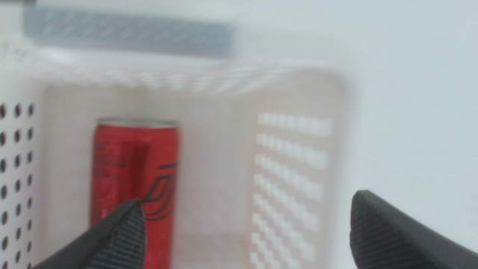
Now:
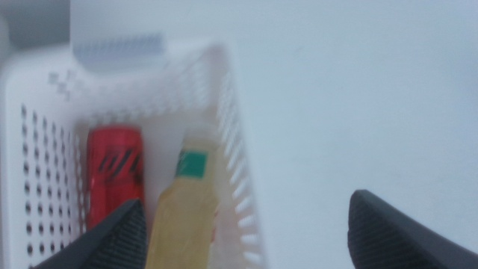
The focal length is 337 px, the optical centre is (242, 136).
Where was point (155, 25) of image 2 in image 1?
out of view
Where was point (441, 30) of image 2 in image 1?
out of view
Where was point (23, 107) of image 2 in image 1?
out of view
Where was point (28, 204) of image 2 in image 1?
out of view
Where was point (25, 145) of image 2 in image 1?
out of view
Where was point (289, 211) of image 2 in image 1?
[340, 215]
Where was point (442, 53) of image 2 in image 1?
out of view
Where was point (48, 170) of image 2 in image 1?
[0, 157]
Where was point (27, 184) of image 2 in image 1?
out of view
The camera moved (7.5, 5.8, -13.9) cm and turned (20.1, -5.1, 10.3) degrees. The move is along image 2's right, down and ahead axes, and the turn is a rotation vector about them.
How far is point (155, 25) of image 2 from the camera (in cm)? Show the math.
Same point in image 1: out of view, so can't triangulate
Estimated depth: about 44.8 cm
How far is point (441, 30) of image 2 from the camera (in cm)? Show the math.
Same point in image 1: out of view, so can't triangulate
Estimated depth: about 47.0 cm
